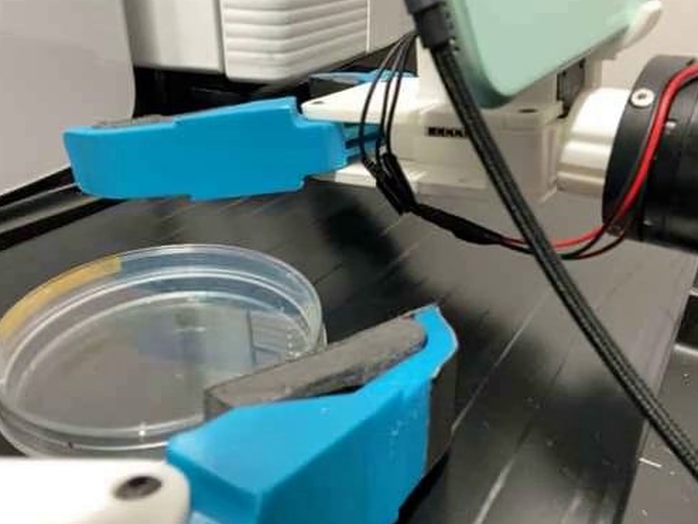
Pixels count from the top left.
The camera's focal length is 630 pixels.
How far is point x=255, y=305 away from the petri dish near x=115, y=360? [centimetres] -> around 4.6 centimeters
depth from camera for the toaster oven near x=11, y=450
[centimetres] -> The camera can't see the toaster oven from here.
